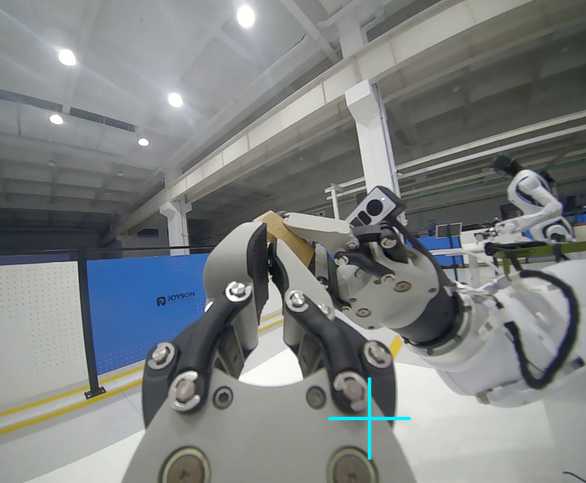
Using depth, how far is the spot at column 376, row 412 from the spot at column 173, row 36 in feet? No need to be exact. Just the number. 12
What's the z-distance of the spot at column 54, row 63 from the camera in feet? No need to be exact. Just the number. 7
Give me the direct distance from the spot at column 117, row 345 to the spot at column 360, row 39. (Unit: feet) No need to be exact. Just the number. 14
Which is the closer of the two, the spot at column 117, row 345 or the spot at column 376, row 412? spot at column 376, row 412
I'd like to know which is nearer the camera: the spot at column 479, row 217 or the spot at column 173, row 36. spot at column 173, row 36
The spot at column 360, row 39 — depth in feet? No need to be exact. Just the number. 8
